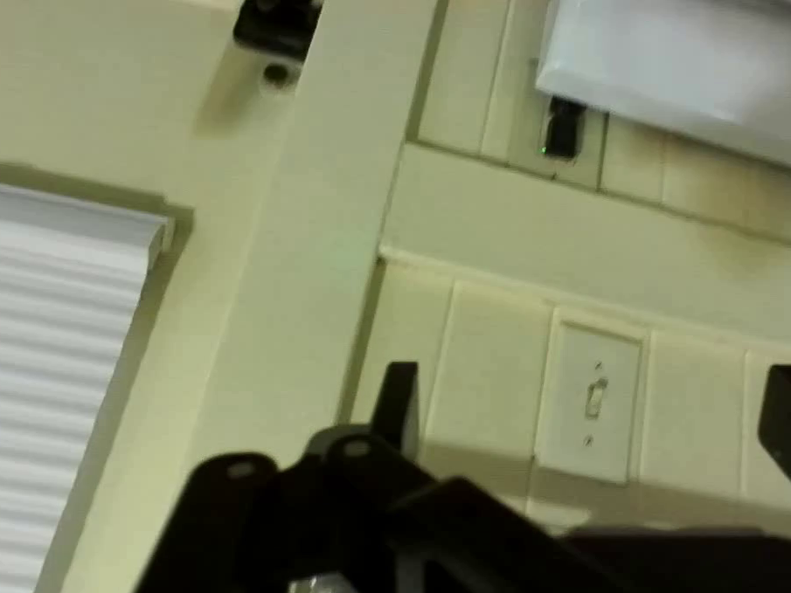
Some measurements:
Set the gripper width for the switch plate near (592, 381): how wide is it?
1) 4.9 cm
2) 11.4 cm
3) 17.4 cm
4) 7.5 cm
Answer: 4) 7.5 cm
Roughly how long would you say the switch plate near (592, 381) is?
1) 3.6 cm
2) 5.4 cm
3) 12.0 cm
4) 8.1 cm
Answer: 3) 12.0 cm
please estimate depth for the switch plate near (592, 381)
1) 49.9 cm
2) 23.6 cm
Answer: 1) 49.9 cm
